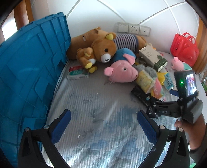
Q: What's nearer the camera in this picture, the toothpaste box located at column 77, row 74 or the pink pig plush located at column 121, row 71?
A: pink pig plush
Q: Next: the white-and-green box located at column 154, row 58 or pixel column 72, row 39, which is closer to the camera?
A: white-and-green box located at column 154, row 58
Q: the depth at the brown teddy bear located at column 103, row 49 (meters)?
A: 0.283
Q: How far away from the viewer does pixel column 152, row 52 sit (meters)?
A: 0.310
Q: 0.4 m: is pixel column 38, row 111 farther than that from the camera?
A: no
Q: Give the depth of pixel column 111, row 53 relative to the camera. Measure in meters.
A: 0.306
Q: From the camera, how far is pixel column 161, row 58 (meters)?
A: 0.282
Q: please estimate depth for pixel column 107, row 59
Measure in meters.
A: 0.304
